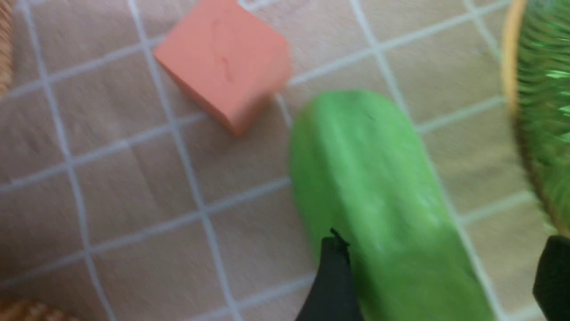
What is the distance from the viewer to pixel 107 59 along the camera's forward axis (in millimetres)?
193

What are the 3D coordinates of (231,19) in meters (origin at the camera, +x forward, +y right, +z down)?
(0.150, -0.021, -0.054)

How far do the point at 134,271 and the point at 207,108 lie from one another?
7.4 cm

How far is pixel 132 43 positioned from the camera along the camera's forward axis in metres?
0.194

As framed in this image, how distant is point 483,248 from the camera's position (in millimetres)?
163

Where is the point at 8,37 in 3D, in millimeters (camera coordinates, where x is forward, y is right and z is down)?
(197, -137, -62)

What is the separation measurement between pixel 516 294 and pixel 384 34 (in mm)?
125

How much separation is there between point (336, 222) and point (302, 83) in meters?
0.091

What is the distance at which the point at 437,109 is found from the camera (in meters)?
0.180

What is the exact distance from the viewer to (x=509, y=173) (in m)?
0.171

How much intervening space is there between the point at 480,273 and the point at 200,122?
0.134 meters

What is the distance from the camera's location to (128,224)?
0.172 metres

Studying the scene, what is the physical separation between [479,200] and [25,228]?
7.59 inches

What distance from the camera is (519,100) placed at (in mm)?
177

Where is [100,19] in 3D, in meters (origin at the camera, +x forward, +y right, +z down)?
(0.199, -0.092, -0.071)

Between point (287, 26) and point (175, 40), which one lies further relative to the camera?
point (287, 26)

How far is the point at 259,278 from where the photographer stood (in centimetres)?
16.4

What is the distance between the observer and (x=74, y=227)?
0.172m
